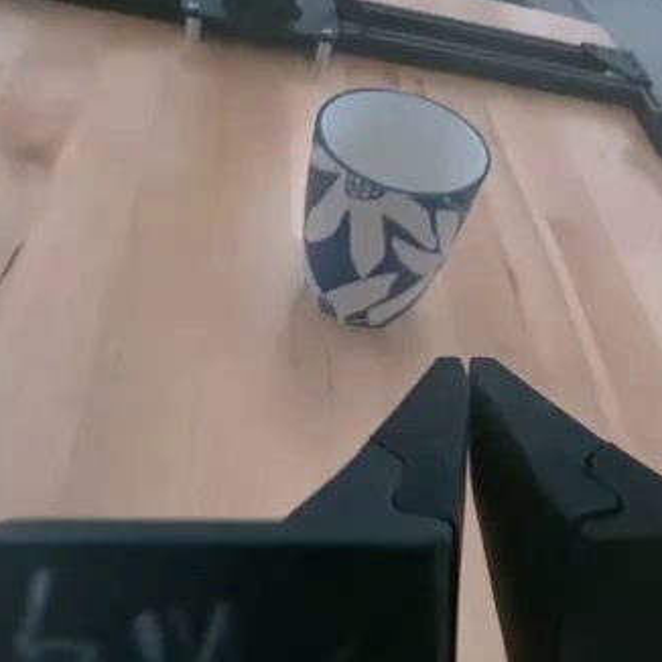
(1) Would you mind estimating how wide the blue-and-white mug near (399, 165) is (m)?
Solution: Around 0.08 m.
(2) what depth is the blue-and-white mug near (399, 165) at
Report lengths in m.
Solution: Around 0.34 m.
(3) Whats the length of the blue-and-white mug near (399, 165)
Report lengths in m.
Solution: Around 0.12 m.
